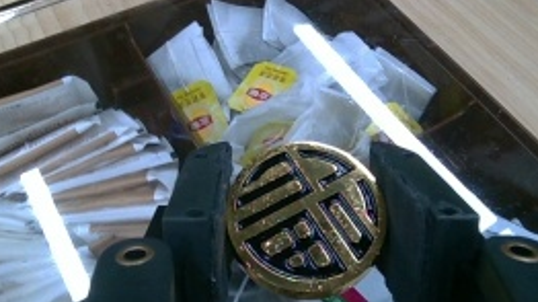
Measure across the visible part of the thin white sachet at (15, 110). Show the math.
Real size ≈ 1.6 cm
Endpoints: (11, 95), (21, 128)
Apparent size = √((21 - 11)² + (128 - 95)²) = 34 px
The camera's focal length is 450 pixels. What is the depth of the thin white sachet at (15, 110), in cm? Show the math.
Distance = focal length × real size / apparent size = 450 × 1.6 / 34 = 21.2 cm
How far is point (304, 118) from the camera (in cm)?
20.8
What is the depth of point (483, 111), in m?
0.209
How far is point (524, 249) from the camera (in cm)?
6.3
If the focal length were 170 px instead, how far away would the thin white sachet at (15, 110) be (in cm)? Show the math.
Distance = focal length × real size / apparent size = 170 × 1.6 / 34 = 8.0 cm
